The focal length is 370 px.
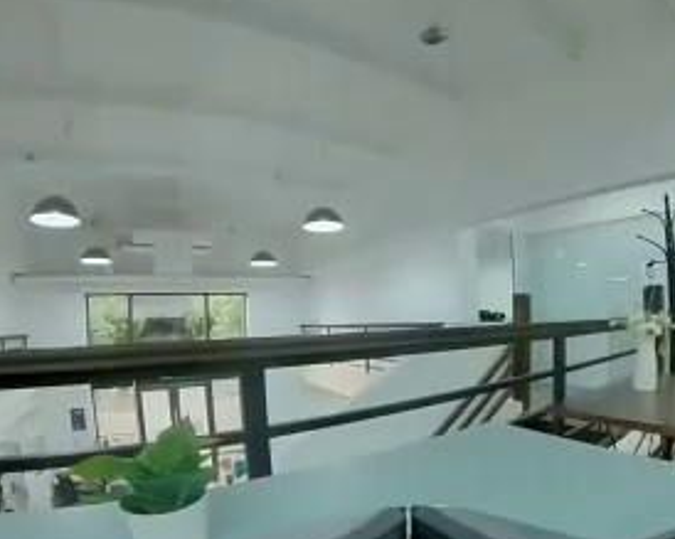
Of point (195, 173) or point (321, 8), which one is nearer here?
point (321, 8)

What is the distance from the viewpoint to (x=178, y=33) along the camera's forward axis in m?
3.216

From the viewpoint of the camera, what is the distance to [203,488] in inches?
15.93

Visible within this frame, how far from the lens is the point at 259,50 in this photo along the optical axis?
11.671ft

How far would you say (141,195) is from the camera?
5731mm

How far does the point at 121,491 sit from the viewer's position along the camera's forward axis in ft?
1.187

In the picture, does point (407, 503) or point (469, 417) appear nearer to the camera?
point (407, 503)

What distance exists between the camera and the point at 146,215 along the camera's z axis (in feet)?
19.650

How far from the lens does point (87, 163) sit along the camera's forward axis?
4828 millimetres

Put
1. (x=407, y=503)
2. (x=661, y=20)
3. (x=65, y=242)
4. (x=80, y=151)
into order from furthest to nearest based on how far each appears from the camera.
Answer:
(x=65, y=242) > (x=80, y=151) > (x=661, y=20) > (x=407, y=503)

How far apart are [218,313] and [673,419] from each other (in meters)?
6.283

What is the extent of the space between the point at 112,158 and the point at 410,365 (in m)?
4.937

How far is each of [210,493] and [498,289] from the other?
5.488 meters

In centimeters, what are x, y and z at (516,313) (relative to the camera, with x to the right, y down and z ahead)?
(195.2, 45.5, 374.6)

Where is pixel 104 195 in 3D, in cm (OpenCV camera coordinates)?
(-359.0, -120.5, 546.9)

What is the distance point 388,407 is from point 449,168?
13.509ft

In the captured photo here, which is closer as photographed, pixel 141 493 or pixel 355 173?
pixel 141 493

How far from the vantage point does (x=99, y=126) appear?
429.1 cm

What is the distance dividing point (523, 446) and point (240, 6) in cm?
376.2

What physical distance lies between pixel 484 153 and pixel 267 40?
2632 mm

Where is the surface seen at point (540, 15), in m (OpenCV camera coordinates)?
(1.713, -2.378, 2.787)

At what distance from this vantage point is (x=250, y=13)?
307.5 centimetres

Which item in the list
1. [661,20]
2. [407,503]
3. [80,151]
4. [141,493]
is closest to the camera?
[141,493]
